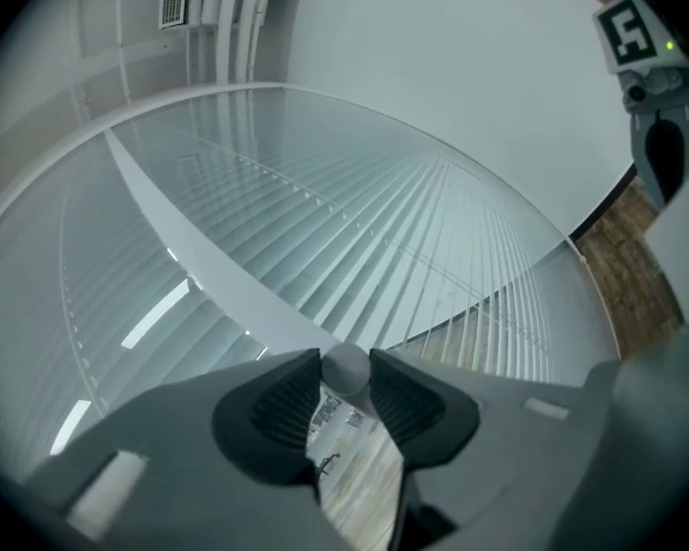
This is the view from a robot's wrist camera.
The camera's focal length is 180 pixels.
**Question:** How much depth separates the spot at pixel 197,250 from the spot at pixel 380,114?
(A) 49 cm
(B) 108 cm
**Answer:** A

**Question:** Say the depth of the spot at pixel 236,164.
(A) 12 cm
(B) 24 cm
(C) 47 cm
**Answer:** B

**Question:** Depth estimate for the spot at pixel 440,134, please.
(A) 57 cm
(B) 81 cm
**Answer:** A

